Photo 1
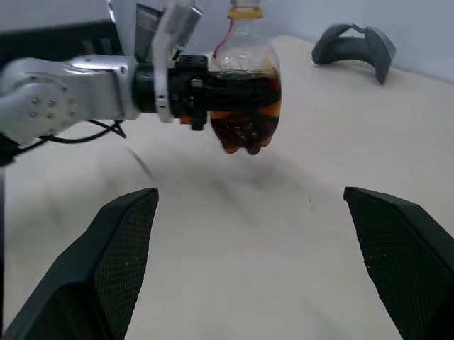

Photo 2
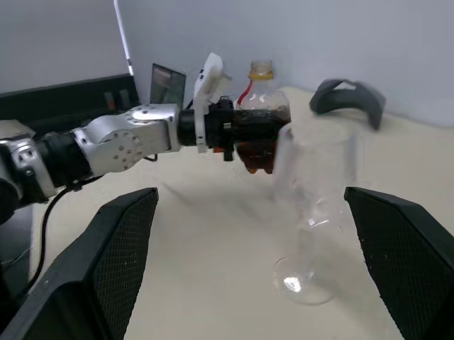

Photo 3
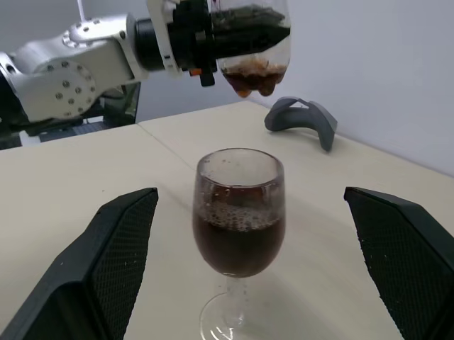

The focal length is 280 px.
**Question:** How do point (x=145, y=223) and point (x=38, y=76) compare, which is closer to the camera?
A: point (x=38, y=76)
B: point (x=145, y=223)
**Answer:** B

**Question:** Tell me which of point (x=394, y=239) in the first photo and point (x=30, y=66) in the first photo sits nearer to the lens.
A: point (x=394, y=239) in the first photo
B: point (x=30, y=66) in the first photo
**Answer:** A

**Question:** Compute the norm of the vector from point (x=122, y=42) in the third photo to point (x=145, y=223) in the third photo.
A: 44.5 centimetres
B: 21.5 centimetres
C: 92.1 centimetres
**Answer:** B

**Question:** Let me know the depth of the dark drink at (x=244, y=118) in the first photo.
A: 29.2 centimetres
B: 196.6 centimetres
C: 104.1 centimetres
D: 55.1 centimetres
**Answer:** A

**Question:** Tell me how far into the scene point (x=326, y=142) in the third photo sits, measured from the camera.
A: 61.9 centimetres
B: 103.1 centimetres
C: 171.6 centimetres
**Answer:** A

